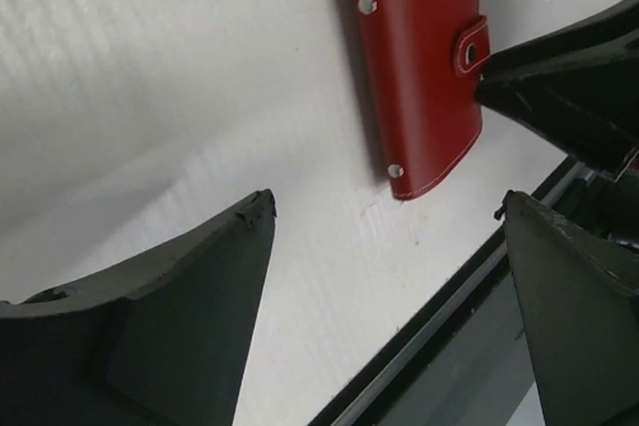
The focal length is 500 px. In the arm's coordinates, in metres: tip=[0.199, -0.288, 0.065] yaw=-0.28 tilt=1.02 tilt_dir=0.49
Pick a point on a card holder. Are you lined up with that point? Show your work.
Card holder: at (424, 28)
Where the gripper would land if lowered vertically: (275, 173)
Gap right in the image ~ 0.065 m
Gap up in the image ~ 0.051 m
Image right, in the arm's axes = (cos(yaw), sin(yaw)) = (cos(-0.28), sin(-0.28)) = (0.961, -0.276)
Image up, in the arm's axes = (-sin(yaw), cos(yaw)) = (0.276, 0.961)
Move = gap right * image right + gap up * image up = 0.065 * (0.961, -0.276) + 0.051 * (0.276, 0.961) = (0.077, 0.031) m
Goal = tip + move = (0.199, -0.288) + (0.077, 0.031) = (0.276, -0.257) m
Length of the move = sqrt(0.077**2 + 0.031**2) = 0.083 m
Lined up (within 0.02 m)? 0.083 >= 0.02, so no
